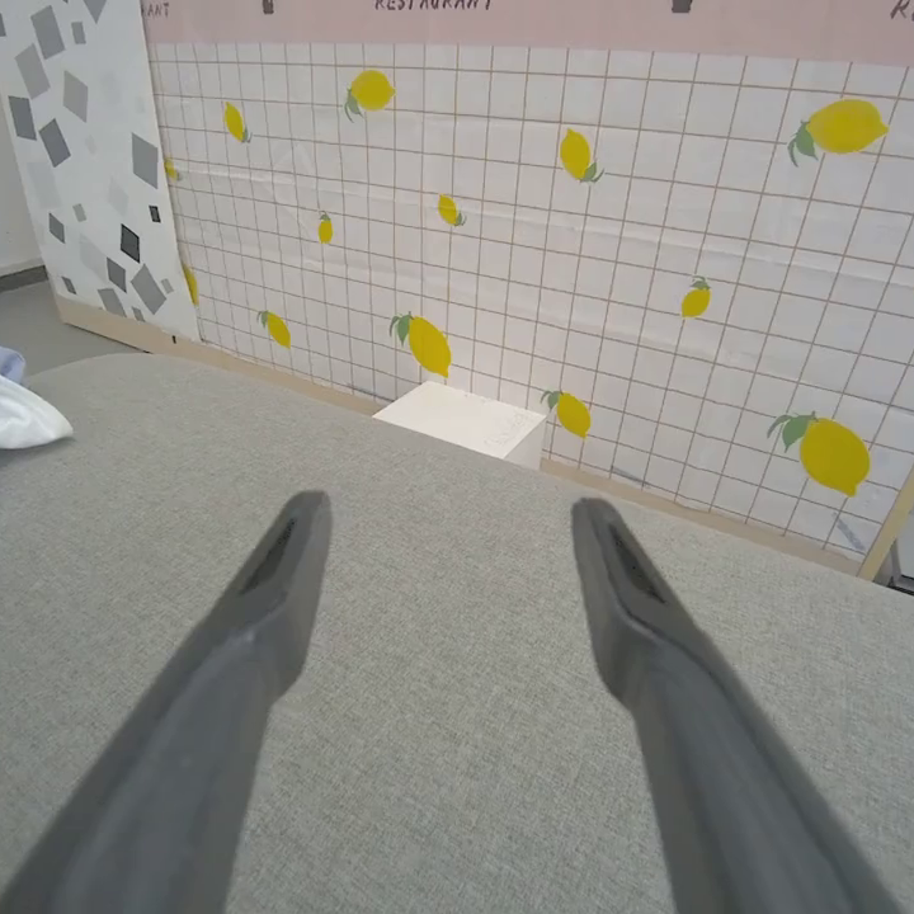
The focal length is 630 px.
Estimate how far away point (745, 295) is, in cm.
74.7
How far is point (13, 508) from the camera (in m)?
0.361
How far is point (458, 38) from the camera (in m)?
0.785
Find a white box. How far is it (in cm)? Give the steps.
Location: (470, 420)
Opposite edges: (397, 399), (542, 443)
Span in pixels = √((542 - 397)² + (443 - 399)²) = 152 px
True span ≈ 23.7 cm
Distance = focal length × true span / span in pixels = 630 × 23.7 / 152 = 98.2 cm
